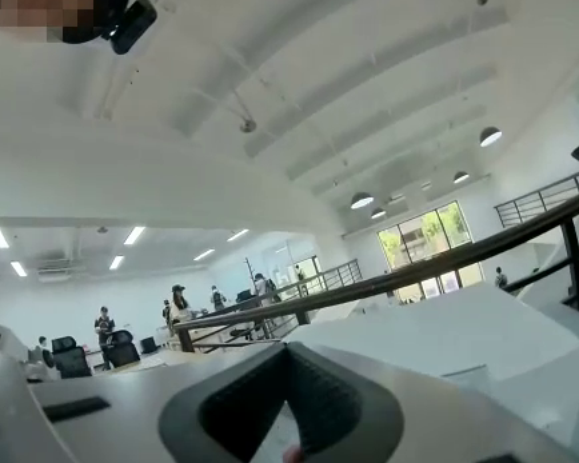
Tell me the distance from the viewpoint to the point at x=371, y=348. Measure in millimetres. approximately 267 millimetres
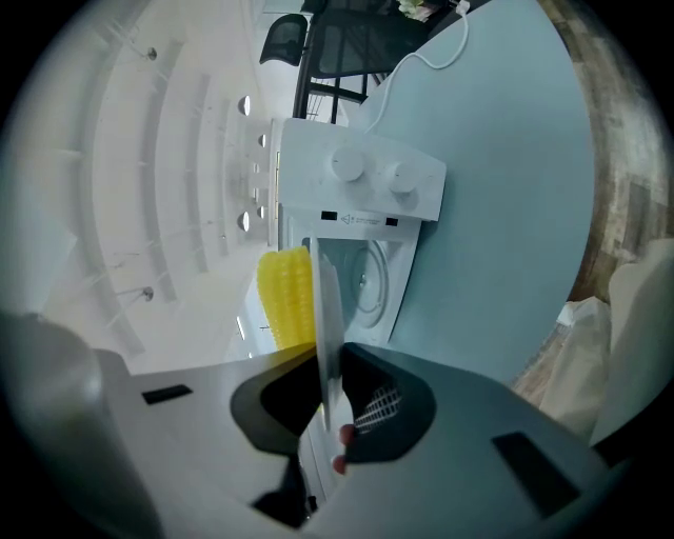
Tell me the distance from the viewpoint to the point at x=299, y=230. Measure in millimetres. approximately 208 millimetres
